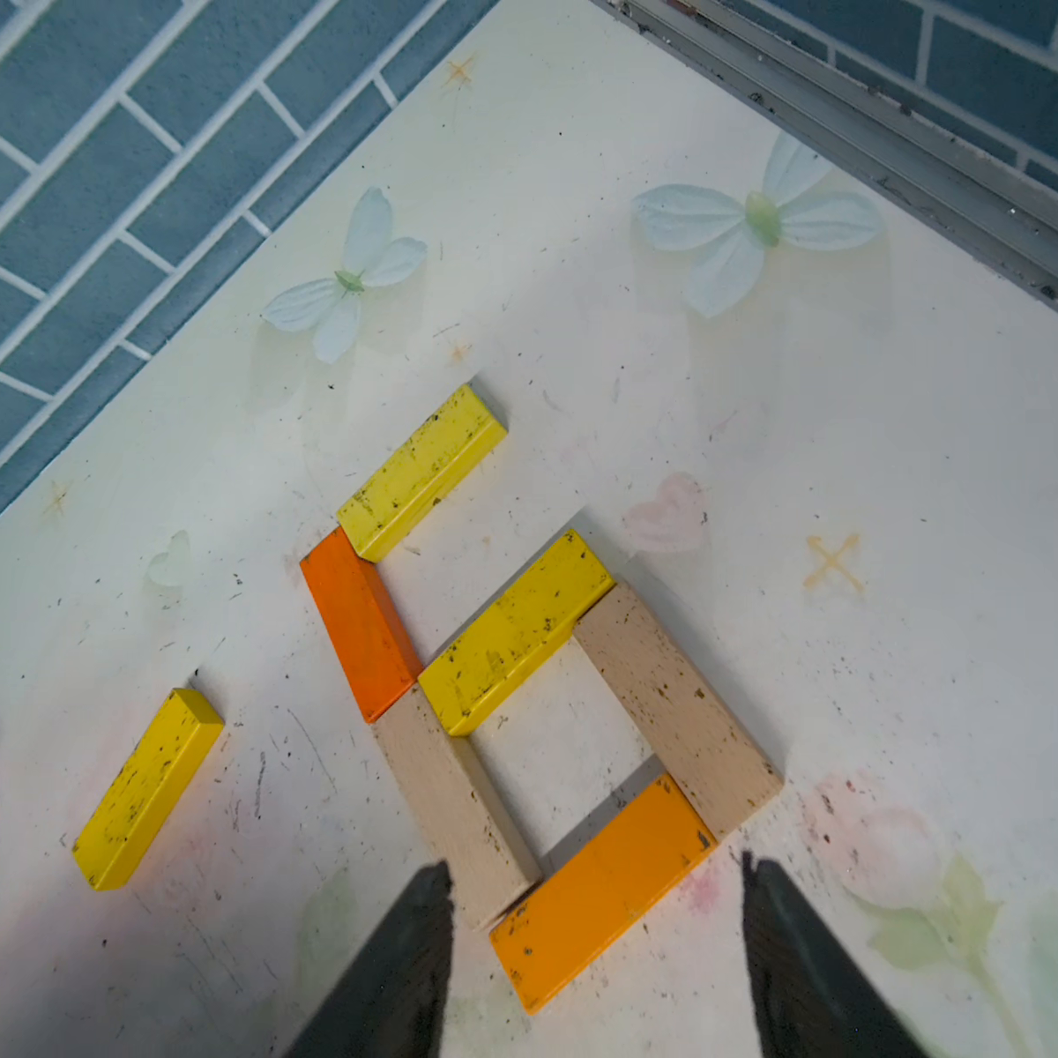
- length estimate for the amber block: 8.8cm
